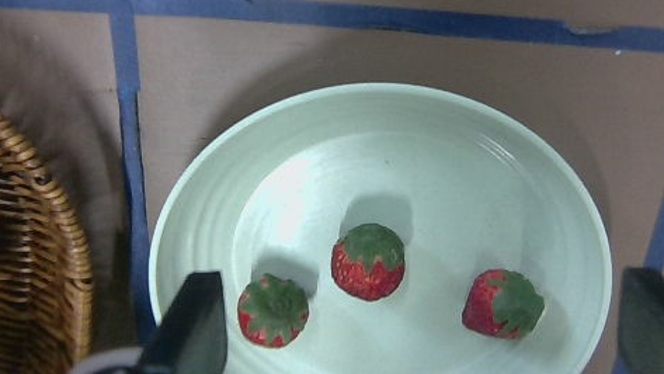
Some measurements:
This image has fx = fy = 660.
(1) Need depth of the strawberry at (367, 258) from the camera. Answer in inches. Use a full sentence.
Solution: The depth of the strawberry at (367, 258) is 10.5 inches.
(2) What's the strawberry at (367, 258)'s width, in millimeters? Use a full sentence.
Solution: Width-wise, the strawberry at (367, 258) comes in at 30 millimeters.
